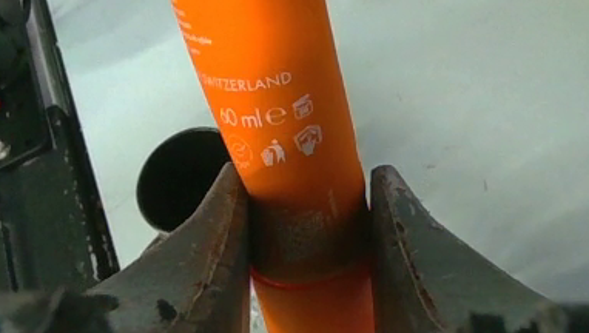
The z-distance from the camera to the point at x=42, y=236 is 49.0 centimeters.
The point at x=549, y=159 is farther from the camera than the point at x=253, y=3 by 32.3 centimeters.
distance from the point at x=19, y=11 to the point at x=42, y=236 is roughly 20.9 centimeters
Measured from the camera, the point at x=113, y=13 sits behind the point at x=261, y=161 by 46.5 centimeters.
